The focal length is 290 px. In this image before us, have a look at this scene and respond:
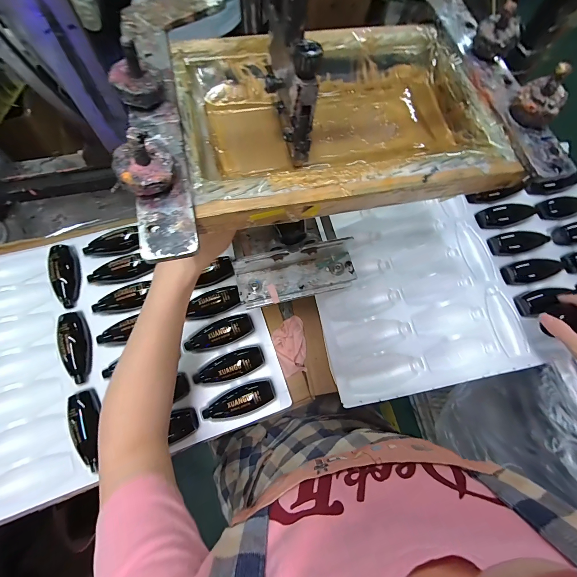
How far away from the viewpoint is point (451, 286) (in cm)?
45.2

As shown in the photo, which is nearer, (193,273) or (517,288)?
(193,273)

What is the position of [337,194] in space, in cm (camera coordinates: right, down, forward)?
(3.3, -6.2, 19.3)

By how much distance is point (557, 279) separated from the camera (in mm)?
471

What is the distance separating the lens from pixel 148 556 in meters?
0.199

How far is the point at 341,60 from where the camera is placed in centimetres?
24.4

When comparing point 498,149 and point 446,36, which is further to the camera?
point 446,36

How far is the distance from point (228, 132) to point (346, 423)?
0.454m

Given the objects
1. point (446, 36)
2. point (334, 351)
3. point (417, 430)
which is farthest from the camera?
point (417, 430)

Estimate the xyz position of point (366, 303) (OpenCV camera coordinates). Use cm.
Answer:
(11.9, 2.3, 44.4)

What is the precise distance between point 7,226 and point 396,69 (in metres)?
0.650

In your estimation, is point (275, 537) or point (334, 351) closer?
point (275, 537)

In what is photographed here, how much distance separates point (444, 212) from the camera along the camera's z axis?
1.616 ft

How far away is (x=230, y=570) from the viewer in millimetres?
185

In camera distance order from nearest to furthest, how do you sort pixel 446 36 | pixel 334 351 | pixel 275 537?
pixel 275 537, pixel 446 36, pixel 334 351

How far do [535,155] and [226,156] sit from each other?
22.5 centimetres

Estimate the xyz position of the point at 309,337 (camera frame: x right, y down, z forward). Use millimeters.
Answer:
(34, 80, 469)

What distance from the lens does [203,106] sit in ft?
0.760

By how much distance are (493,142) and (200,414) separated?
0.451 meters

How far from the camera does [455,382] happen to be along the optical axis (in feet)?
1.307

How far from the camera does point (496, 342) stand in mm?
427

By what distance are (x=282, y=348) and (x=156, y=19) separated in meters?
0.389

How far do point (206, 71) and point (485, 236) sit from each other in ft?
1.554
